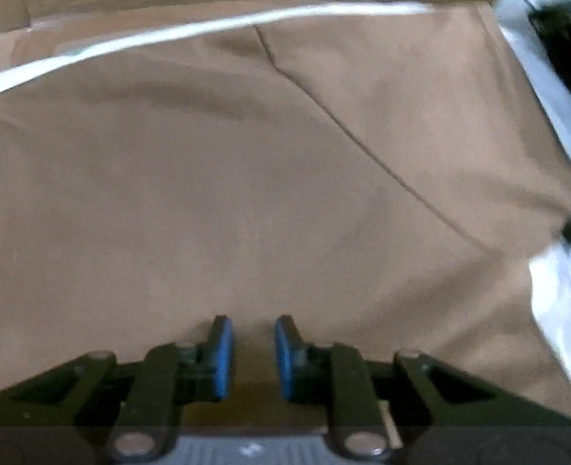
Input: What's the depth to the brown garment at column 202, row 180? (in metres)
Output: 0.183
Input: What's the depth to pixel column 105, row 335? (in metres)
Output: 0.145
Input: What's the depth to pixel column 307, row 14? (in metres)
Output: 0.262
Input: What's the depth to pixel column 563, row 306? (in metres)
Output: 0.191
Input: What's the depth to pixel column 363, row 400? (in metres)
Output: 0.073
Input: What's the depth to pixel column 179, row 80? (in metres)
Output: 0.208
